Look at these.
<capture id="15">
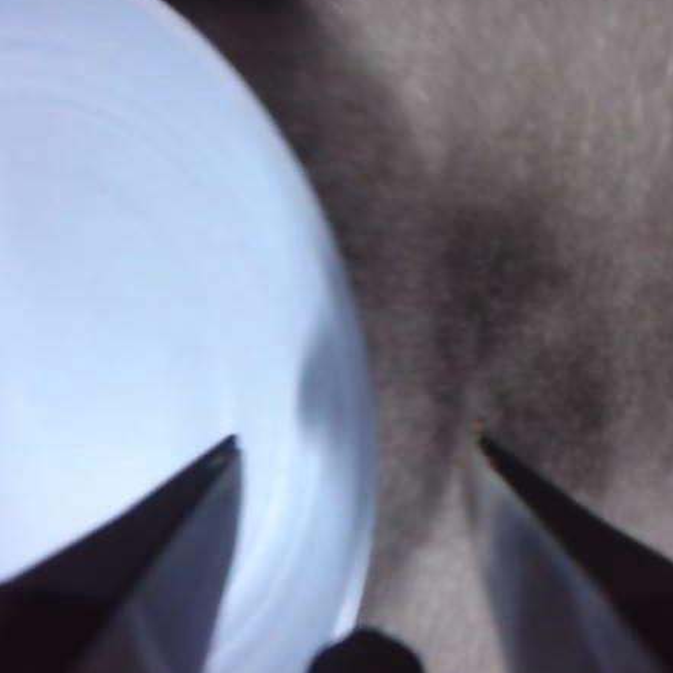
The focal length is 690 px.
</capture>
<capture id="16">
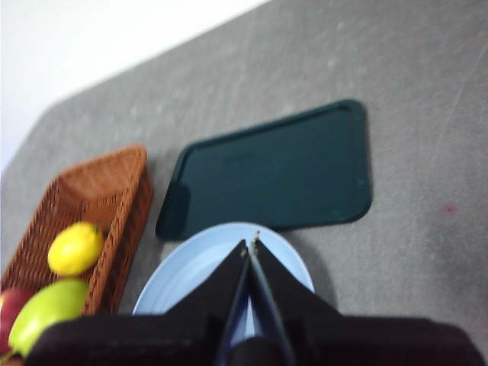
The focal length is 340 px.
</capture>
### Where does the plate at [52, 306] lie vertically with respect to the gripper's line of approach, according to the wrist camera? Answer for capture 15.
Nudge it 0.6 inches up.

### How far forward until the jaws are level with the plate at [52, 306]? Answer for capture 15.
Something like 2.1 inches.

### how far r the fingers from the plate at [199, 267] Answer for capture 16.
The plate at [199, 267] is 10.4 inches away.

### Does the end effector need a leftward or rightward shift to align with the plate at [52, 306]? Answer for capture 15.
That's left.

